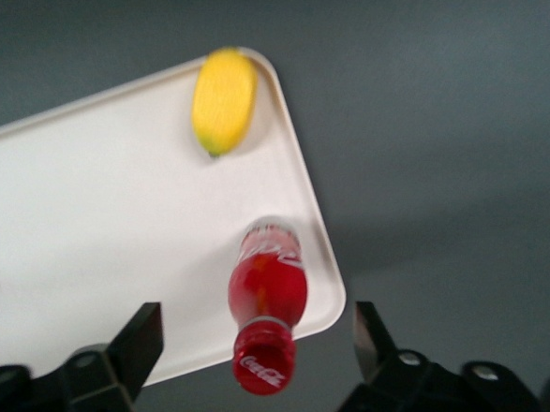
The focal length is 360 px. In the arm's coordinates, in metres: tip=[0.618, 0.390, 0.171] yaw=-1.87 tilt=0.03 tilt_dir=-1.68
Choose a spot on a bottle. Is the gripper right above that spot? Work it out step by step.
Bottle: at (268, 310)
Spot straight below the gripper: (259, 239)
Gap right in the picture ~ 0.006 m
Gap up in the picture ~ -0.022 m
Picture right, in the arm's axes = (cos(yaw), sin(yaw)) = (cos(-1.87), sin(-1.87)) = (-0.295, -0.956)
Picture up, in the arm's axes = (-sin(yaw), cos(yaw)) = (0.956, -0.295)
Move = gap right * picture right + gap up * picture up = 0.006 * (-0.295, -0.956) + (-0.022) * (0.956, -0.295) = (-0.023, 0.001) m
Target = tip + move = (0.618, 0.390) + (-0.023, 0.001) = (0.595, 0.391) m
Distance to move = sqrt((-0.023)**2 + 0.001**2) = 0.023 m
Lined up (within 0.02 m)? 0.023 >= 0.02, so no
